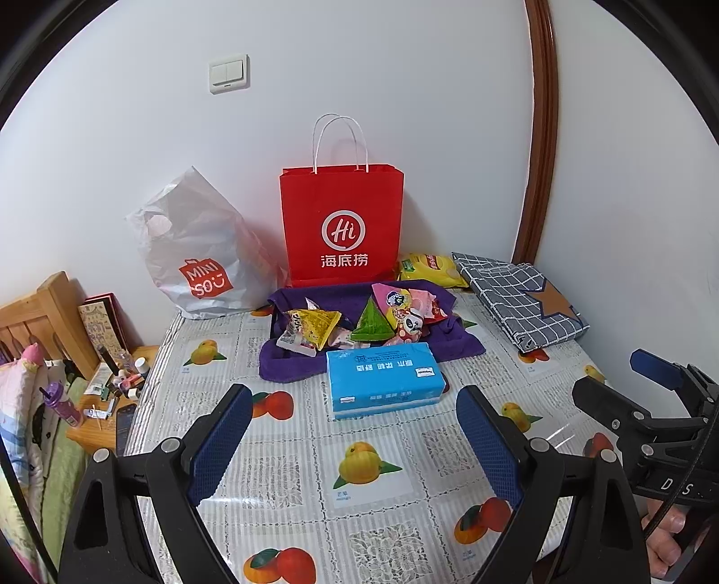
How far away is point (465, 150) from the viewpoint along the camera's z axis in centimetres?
56.3

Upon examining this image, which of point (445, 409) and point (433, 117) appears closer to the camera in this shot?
point (445, 409)

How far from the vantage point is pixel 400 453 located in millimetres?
321

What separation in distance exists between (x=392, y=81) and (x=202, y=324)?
674mm

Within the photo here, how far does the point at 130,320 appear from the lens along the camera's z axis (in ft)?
2.146

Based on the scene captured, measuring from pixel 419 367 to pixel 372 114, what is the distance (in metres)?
0.524

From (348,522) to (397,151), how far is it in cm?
68.4

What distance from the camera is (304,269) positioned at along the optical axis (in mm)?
553

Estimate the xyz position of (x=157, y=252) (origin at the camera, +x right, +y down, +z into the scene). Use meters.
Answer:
(-0.357, -0.108, 0.399)

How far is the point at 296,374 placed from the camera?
40.7 cm

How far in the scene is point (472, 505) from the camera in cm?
25.3

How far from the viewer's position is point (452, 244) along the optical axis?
71.3cm

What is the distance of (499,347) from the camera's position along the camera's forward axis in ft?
1.558

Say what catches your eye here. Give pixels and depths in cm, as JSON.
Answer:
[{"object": "blue tissue pack", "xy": [384, 380], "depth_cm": 35.0}, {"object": "yellow chip bag", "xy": [428, 268], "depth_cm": 63.2}, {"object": "purple cloth", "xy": [454, 346], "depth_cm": 44.0}, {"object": "white plastic bag", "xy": [202, 256], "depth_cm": 43.1}, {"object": "red paper bag", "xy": [341, 229], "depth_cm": 51.2}, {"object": "folded checked cloth", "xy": [521, 301], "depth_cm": 57.2}]

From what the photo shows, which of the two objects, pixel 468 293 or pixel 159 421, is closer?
pixel 159 421

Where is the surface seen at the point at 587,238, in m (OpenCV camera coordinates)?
(0.582, -0.184, 0.491)

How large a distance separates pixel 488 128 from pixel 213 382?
2.727 ft

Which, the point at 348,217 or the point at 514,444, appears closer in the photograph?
the point at 514,444
